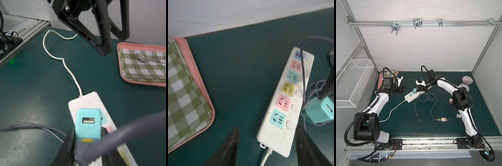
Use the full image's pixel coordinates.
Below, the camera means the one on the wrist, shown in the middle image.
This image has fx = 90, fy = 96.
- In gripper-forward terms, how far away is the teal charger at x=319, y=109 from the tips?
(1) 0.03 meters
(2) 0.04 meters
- (2) 0.04 meters
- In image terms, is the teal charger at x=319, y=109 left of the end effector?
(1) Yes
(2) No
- (2) No
